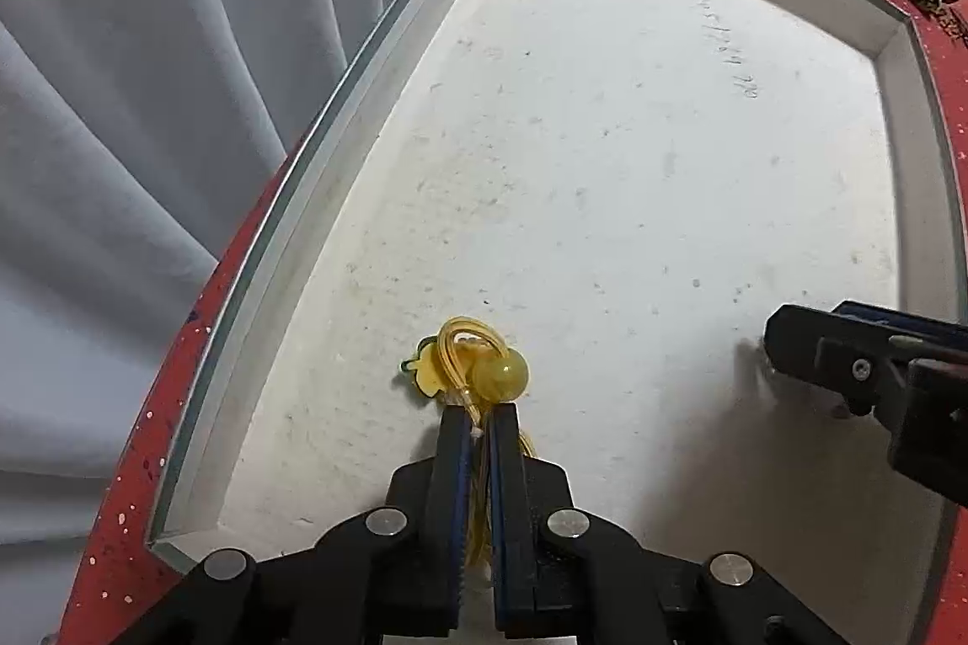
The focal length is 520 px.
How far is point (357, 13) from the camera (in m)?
0.424
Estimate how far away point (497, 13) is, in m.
0.178
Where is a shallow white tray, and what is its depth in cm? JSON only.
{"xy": [625, 123], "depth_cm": 16.2}
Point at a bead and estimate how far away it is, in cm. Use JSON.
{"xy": [499, 378], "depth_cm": 12.5}
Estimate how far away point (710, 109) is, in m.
0.168
